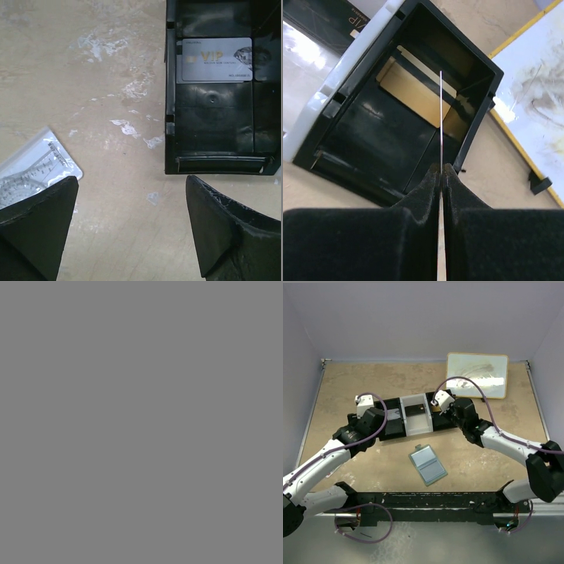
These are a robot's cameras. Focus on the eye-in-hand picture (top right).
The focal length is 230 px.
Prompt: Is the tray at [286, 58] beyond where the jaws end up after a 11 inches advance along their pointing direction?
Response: no

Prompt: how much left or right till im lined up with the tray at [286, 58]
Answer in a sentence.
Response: The arm's lateral step to align the jaws with the tray at [286, 58] is 14.8 centimetres to the left.

